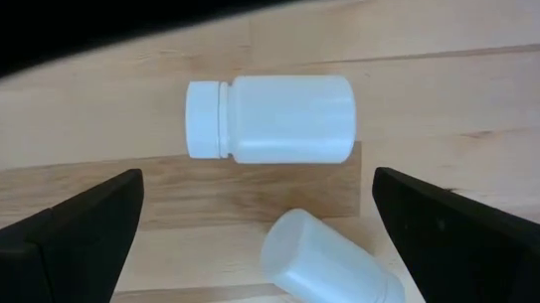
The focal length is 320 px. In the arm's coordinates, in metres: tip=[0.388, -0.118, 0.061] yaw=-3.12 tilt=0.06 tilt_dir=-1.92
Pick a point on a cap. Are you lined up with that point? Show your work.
Cap: at (202, 97)
Spot straight below the gripper: (254, 151)
Gap right in the image ≈ -0.023 m
Gap up in the image ≈ 0.022 m
Image right, in the arm's axes = (cos(yaw), sin(yaw)) = (cos(-3.12), sin(-3.12)) = (-1.000, -0.022)
Image up, in the arm's axes = (-sin(yaw), cos(yaw)) = (0.022, -1.000)
Move = gap right * image right + gap up * image up = -0.023 * (-1.000, -0.022) + 0.022 * (0.022, -1.000) = (0.023, -0.021) m
New position = tip + move = (0.388, -0.118) + (0.023, -0.021) = (0.411, -0.139) m
Distance to move = sqrt(0.023^2 + (-0.021)^2) = 0.031 m
Lined up (within 0.02 m)? 0.031 >= 0.02, so no
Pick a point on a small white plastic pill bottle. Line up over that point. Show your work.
Small white plastic pill bottle: at (268, 119)
Spot straight below the gripper: (254, 151)
Gap right in the image ≈ 0.005 m
Gap up in the image ≈ 0.014 m
Image right, in the arm's axes = (cos(yaw), sin(yaw)) = (cos(-3.12), sin(-3.12)) = (-1.000, -0.022)
Image up, in the arm's axes = (-sin(yaw), cos(yaw)) = (0.022, -1.000)
Move = gap right * image right + gap up * image up = 0.005 * (-1.000, -0.022) + 0.014 * (0.022, -1.000) = (-0.005, -0.014) m
New position = tip + move = (0.388, -0.118) + (-0.005, -0.014) = (0.383, -0.132) m
Distance to move = sqrt((-0.005)^2 + (-0.014)^2) = 0.015 m
Lined up already (within 0.02 m)? 0.015 < 0.02, so yes
